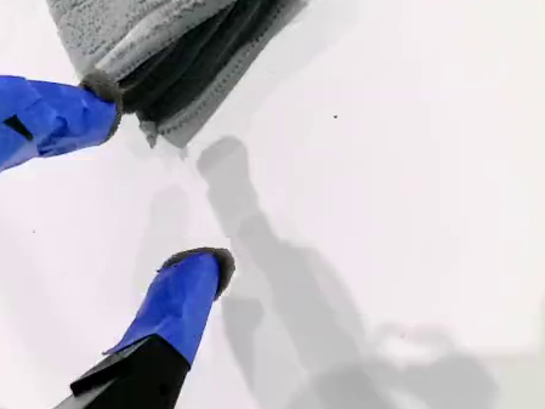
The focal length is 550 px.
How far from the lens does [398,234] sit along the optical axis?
15.5 centimetres

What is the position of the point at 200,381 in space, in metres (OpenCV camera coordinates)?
(-0.026, 0.065, 0.202)

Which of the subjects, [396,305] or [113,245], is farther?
[113,245]

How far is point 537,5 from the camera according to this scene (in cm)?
12.9

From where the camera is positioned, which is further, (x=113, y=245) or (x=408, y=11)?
(x=113, y=245)

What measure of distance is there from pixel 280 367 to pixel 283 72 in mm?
96

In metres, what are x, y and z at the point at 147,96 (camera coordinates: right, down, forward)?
(-0.041, -0.035, 0.177)

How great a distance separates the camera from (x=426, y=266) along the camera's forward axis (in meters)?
0.152

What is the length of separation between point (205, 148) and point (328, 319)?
71 millimetres

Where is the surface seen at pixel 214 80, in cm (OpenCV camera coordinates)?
(-1.9, -4.0, 17.6)

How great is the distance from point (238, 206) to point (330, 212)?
0.112 ft

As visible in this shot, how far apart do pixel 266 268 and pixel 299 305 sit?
16 mm

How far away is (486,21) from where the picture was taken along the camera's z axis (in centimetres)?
13.6

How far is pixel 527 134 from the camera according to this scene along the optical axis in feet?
0.439

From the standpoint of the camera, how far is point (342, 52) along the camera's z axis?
0.158 m

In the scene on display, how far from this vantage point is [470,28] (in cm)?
13.8

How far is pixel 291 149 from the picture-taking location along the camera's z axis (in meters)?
0.172

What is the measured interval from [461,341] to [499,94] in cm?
6.5

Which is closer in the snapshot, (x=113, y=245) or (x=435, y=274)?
(x=435, y=274)

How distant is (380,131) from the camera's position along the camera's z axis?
0.507 ft

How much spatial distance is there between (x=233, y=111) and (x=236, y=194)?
28 mm
